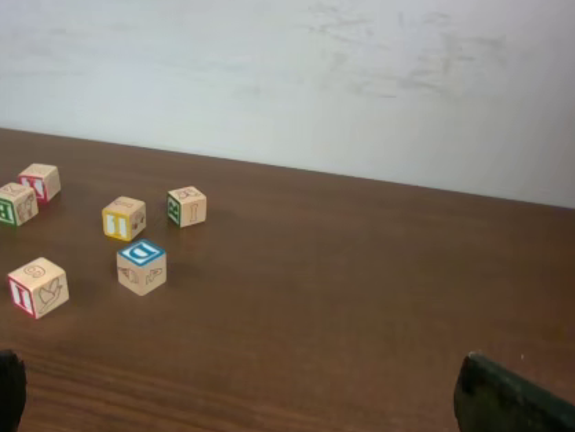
If the green-printed block at <2, 207> slid sideways at a constant speed, which way, right or left, would get it out of the photo later? -> right
To crop the green-printed block at <2, 207> out of the photo while keeping the pale wooden block at <39, 281>, which edge should you trim from: top or bottom? -> top
Going from the top of the image toward the bottom, which do you get to later: the green-printed block at <2, 207> or the pale wooden block at <39, 281>? -> the pale wooden block
